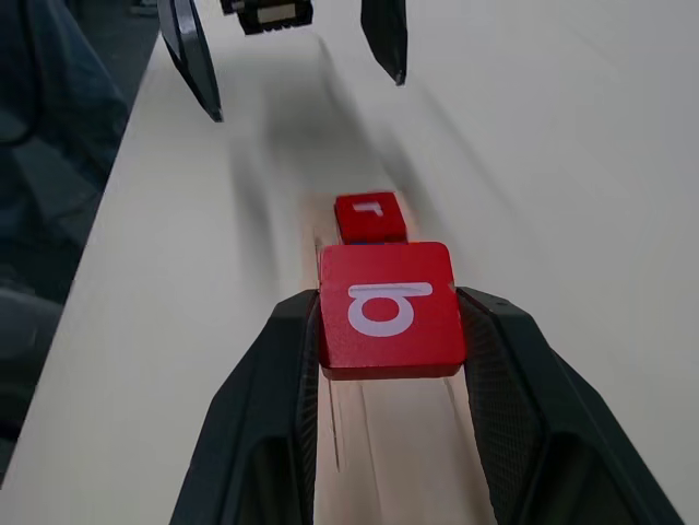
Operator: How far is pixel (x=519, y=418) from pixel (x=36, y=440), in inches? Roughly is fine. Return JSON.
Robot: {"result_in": 7}
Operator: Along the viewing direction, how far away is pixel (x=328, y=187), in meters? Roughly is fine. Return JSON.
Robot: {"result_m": 0.24}
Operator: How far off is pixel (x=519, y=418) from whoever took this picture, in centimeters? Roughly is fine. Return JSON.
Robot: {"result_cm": 6}
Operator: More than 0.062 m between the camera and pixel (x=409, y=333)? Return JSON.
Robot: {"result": true}
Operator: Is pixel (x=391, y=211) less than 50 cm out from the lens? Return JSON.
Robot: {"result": true}
